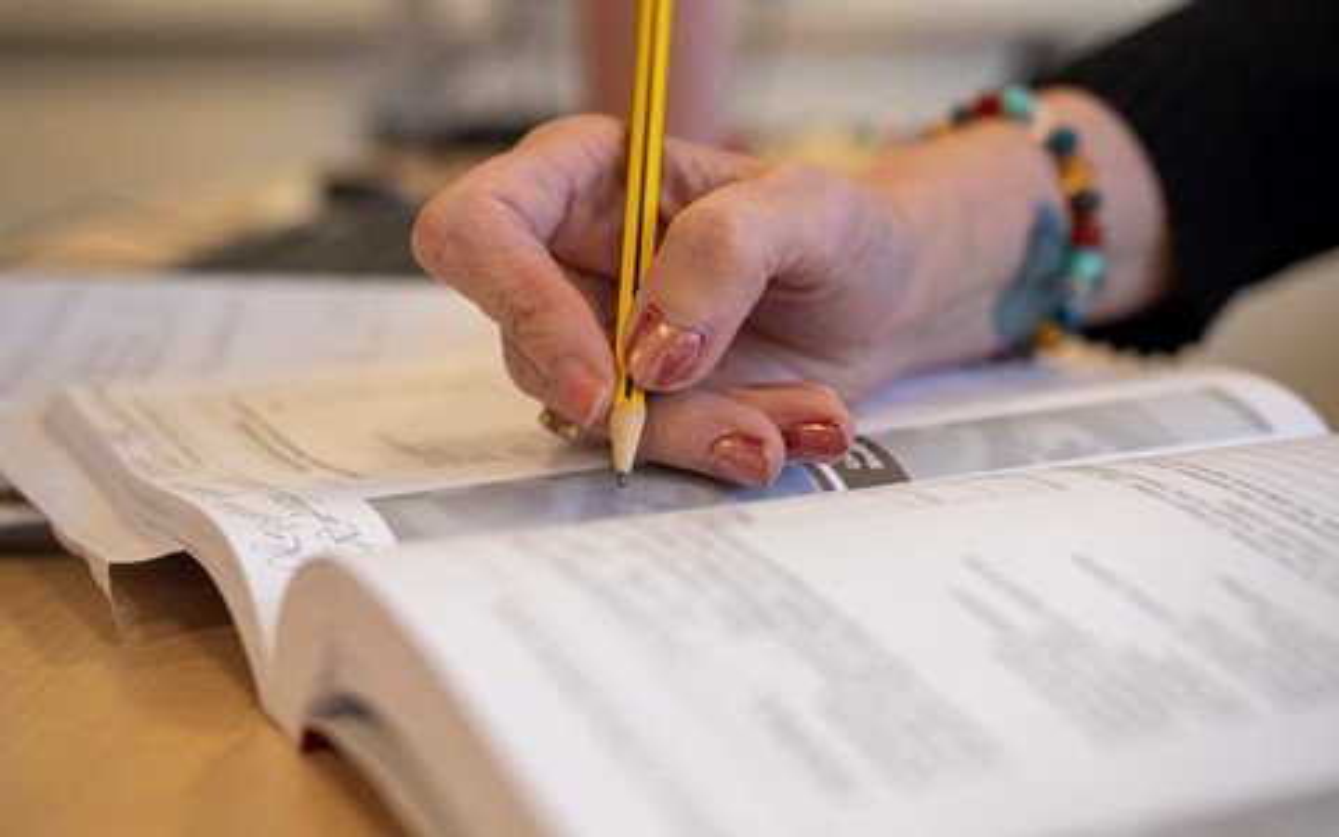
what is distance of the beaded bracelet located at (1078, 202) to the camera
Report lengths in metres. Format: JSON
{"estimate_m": 0.580}
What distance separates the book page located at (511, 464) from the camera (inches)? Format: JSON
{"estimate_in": 18.1}
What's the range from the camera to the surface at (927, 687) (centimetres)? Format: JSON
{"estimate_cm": 35.2}
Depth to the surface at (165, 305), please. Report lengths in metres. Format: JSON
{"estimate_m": 0.646}
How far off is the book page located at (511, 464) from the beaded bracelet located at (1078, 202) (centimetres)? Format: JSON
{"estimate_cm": 19.0}
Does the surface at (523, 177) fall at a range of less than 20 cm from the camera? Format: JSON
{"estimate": false}
